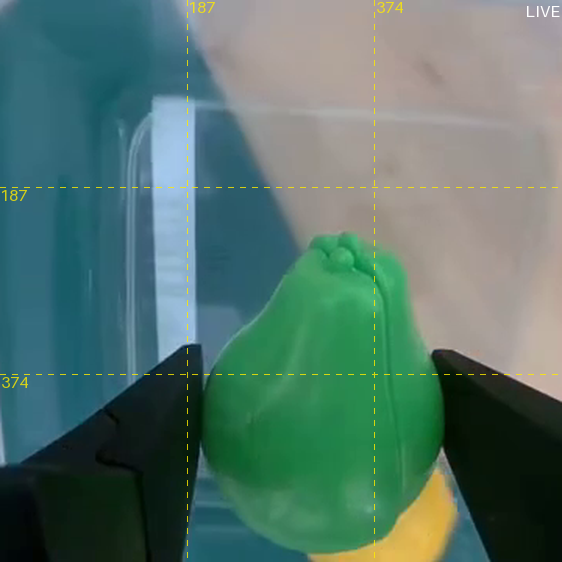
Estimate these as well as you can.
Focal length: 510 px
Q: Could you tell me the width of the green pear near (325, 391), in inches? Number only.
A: 1.6
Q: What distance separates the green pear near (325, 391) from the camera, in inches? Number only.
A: 3.2
